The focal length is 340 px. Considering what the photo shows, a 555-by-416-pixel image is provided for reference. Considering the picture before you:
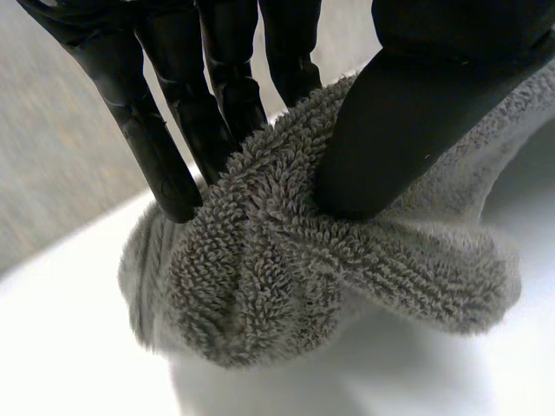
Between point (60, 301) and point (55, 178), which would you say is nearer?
point (60, 301)

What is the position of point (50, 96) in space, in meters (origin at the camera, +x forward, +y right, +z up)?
(0.561, -0.379, 0.191)

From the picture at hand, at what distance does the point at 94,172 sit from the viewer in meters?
0.618

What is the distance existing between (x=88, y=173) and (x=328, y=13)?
59.1cm

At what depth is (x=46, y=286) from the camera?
46.2 cm

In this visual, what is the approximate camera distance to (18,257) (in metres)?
0.602

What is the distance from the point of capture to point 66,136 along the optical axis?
0.586m

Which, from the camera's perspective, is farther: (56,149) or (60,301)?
(56,149)

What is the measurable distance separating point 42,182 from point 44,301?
262 mm

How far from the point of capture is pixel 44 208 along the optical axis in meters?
0.600

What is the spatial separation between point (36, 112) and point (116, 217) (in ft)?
0.697

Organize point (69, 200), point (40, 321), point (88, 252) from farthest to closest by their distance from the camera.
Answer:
point (69, 200), point (88, 252), point (40, 321)

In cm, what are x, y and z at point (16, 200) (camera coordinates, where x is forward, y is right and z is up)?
(57.9, -45.0, 1.8)

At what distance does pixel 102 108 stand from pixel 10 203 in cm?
22.4

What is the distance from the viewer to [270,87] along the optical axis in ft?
2.365

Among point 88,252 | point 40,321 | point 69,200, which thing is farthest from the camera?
point 69,200

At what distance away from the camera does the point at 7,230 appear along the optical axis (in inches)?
23.03

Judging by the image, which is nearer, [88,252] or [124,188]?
[88,252]

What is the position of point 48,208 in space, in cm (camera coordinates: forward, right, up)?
(60.3, -41.0, 0.4)

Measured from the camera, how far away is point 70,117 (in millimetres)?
581

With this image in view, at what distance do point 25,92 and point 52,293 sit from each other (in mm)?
341

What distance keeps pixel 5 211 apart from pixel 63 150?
0.142 m

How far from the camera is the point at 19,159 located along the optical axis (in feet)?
1.858
